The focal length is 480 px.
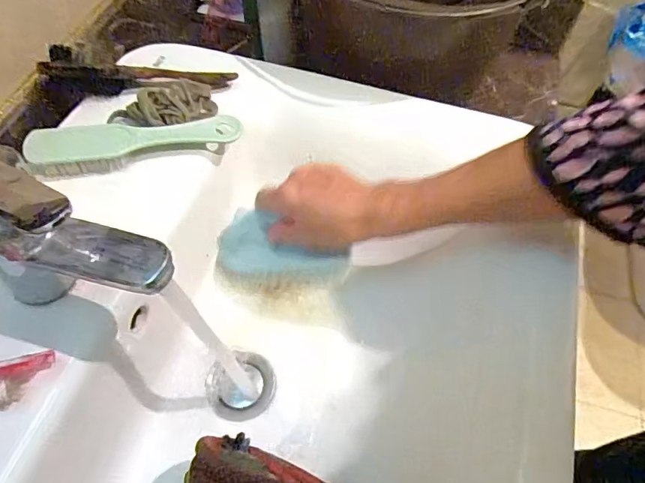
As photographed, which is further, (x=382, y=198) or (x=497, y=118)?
(x=497, y=118)

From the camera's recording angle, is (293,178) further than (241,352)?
No

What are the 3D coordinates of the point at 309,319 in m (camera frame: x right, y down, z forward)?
(-0.012, 0.072, 0.441)

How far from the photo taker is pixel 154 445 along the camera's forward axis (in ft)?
1.22

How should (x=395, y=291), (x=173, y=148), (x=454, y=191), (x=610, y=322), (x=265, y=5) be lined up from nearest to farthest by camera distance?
1. (x=454, y=191)
2. (x=173, y=148)
3. (x=395, y=291)
4. (x=265, y=5)
5. (x=610, y=322)

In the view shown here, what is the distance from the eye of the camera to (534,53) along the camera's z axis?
591 millimetres

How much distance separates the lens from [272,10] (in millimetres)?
481

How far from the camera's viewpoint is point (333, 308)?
44.0 cm

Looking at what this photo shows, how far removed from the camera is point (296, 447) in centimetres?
37.9

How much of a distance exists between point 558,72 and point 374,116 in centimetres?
31.7

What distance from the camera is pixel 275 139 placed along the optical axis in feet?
1.45

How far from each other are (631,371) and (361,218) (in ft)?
3.14

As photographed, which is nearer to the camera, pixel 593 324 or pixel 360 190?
pixel 360 190

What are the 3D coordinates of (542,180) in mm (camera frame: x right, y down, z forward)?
(137, -38, 298)

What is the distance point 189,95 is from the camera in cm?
39.3

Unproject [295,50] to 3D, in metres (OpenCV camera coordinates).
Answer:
(-0.030, -0.213, 0.535)

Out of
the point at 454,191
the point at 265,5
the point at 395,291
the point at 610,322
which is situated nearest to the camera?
the point at 454,191

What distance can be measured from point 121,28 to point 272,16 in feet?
0.48

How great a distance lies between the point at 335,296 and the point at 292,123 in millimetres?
163

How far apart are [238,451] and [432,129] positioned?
1.033 ft

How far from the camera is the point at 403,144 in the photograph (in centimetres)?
44.5

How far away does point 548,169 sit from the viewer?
0.30 m
